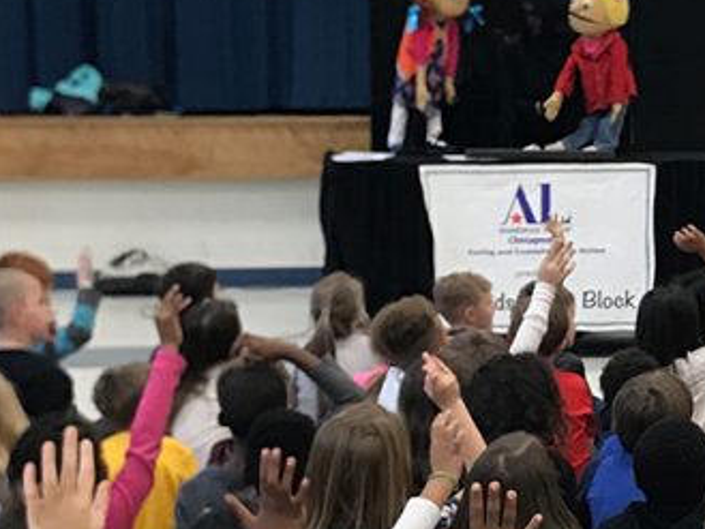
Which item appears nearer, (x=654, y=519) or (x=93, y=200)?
(x=654, y=519)

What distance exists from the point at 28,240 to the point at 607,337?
382 cm

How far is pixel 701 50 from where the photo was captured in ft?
30.3

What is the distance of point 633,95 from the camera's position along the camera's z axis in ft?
29.4

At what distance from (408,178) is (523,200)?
506mm

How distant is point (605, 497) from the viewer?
3.72 meters

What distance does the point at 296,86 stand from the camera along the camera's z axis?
11.1m

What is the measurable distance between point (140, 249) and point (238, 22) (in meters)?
1.45

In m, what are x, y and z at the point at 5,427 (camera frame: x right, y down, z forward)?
(-0.69, 0.33, 3.98)

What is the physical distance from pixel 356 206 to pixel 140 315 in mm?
1755

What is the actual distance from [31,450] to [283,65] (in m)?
7.94

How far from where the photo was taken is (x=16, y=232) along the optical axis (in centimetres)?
1082

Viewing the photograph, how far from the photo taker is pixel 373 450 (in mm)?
3086

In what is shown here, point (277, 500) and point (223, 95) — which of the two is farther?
point (223, 95)

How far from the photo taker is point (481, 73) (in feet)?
30.4

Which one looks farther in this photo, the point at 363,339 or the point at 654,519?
the point at 363,339

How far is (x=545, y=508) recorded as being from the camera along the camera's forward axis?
10.1ft

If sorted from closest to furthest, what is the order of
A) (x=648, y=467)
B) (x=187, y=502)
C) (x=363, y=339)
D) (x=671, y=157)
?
(x=648, y=467)
(x=187, y=502)
(x=363, y=339)
(x=671, y=157)

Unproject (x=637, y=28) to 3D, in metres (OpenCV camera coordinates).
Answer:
(1.37, -1.13, 9.21)

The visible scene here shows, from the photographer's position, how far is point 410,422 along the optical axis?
4.02 meters

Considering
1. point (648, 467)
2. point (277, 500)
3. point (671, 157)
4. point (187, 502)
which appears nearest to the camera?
point (277, 500)

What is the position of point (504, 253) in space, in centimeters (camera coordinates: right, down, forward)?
(64, -5, 811)

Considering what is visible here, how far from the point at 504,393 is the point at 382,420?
0.76m
